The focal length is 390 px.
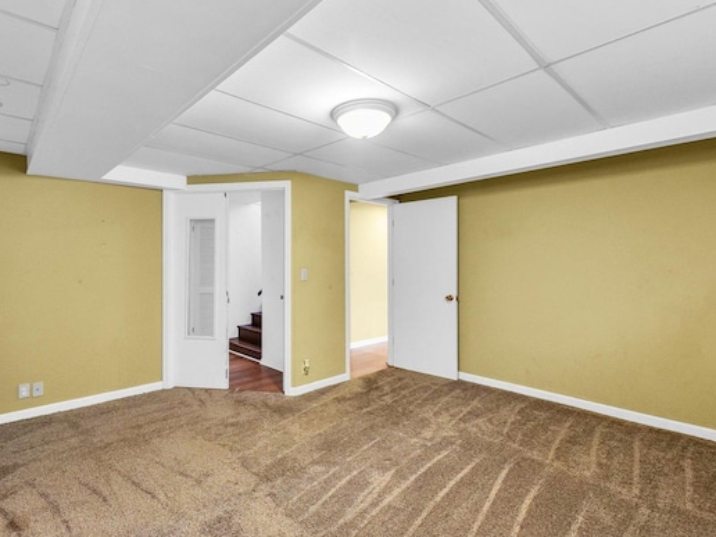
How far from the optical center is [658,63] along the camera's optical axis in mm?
2073

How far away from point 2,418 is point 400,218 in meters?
4.42

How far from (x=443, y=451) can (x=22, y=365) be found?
3.54 meters

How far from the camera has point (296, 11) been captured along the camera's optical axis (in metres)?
1.24

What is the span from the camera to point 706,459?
2.81 meters

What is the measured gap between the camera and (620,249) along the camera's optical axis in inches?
139

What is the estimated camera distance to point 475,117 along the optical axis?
105 inches

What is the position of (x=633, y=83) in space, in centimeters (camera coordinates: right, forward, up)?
(154, 229, 104)

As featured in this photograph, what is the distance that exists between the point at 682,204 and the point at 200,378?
15.3 feet

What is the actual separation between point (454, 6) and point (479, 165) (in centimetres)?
228

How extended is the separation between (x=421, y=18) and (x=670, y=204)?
2.85m

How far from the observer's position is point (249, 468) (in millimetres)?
2505

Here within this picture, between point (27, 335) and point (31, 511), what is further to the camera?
point (27, 335)

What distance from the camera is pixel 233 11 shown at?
121 centimetres

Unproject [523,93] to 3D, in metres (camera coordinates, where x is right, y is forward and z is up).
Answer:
(0.96, 2.34, 1.02)

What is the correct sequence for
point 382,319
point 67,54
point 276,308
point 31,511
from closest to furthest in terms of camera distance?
point 67,54
point 31,511
point 276,308
point 382,319

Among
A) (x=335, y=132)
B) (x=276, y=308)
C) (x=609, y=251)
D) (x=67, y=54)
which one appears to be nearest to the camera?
(x=67, y=54)

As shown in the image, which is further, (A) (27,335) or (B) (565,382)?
(B) (565,382)

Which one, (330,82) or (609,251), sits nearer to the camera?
(330,82)

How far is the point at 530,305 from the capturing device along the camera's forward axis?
4.07 meters

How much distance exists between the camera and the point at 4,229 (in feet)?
9.93

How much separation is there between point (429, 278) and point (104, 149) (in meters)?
3.50

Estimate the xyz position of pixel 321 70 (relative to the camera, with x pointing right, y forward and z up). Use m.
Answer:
(-0.19, 1.94, 1.00)
